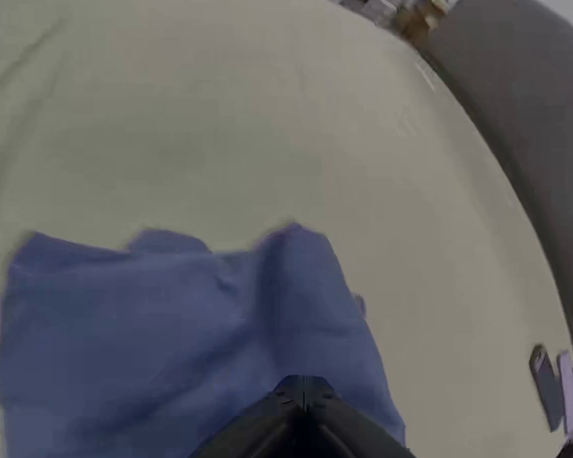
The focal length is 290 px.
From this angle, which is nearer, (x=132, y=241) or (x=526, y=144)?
(x=132, y=241)

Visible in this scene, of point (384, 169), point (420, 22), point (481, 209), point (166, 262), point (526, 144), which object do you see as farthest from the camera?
point (420, 22)

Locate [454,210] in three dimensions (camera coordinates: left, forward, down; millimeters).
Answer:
(-243, 371, -32)

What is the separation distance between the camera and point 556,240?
481 millimetres

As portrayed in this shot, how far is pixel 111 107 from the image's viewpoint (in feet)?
0.729

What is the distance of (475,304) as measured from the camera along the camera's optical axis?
0.939 feet

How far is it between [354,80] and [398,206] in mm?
278

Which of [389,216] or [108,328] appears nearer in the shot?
[108,328]

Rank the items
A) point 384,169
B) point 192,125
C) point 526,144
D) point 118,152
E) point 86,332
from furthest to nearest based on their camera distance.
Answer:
point 526,144
point 384,169
point 192,125
point 118,152
point 86,332

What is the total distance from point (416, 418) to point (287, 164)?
25.5cm

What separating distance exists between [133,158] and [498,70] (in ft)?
3.314

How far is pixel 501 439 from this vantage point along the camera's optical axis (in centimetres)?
19.9

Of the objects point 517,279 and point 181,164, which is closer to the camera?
point 181,164

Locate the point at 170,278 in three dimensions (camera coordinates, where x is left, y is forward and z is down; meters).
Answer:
(0.070, 0.163, 0.029)

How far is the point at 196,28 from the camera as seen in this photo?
1.154ft

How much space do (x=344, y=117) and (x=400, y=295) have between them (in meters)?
0.247

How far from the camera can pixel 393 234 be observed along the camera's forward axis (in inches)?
11.09

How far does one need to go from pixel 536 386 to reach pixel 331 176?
0.423 metres

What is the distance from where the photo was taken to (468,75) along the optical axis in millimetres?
771

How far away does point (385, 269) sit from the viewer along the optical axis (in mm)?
253

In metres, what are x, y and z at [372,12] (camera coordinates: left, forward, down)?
(-1.275, 3.664, -3.538)

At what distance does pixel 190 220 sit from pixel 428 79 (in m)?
0.881

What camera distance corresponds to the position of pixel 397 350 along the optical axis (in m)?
0.211
